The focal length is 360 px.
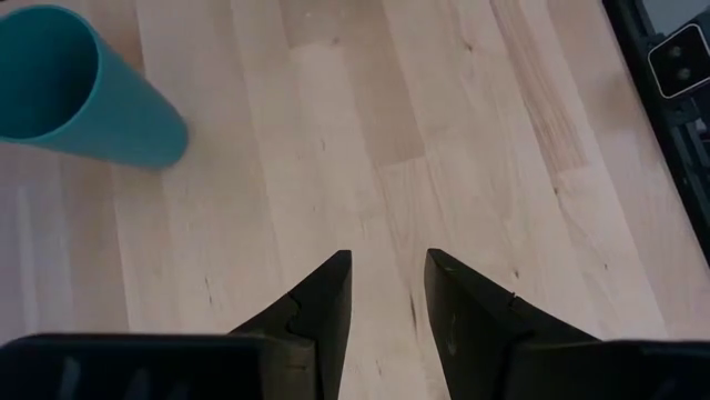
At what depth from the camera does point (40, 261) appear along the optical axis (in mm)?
319

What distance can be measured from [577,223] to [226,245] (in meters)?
0.291

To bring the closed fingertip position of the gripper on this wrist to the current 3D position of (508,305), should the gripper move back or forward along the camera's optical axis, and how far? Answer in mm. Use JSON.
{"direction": "back", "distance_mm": 40}

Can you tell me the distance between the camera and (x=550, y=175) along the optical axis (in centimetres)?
29.6

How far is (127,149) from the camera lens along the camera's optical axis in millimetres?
256

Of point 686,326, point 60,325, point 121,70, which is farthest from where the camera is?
point 60,325

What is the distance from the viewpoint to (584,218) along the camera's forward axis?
289 mm

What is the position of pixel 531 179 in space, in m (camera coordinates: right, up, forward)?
(0.144, 0.020, 0.297)

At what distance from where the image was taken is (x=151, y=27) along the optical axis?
34.9cm

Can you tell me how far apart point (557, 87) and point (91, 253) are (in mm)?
434

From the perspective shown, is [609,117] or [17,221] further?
[17,221]

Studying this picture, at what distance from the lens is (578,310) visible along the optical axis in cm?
27.8

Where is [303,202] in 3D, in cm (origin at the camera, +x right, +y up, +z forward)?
(-4.7, 0.1, 30.8)

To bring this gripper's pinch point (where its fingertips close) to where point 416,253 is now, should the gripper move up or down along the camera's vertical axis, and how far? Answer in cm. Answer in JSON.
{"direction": "down", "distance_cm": 2.2}

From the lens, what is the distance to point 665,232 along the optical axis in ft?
0.927

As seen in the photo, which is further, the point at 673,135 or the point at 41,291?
the point at 41,291

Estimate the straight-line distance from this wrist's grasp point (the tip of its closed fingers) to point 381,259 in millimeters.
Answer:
188

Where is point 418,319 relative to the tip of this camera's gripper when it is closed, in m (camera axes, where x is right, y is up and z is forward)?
(0.038, -0.073, 0.176)

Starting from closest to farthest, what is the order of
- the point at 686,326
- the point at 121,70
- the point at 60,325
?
the point at 121,70 → the point at 686,326 → the point at 60,325

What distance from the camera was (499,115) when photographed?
307mm

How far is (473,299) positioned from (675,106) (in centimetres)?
32.8

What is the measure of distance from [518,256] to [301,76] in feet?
0.800

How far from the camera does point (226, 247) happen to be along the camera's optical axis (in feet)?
1.010

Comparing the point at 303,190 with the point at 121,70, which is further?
the point at 303,190

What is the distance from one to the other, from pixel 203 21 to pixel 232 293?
0.851ft

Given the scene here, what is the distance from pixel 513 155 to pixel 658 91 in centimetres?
12.4

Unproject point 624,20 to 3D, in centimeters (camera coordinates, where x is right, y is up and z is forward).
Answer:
(23.1, 15.9, 30.9)
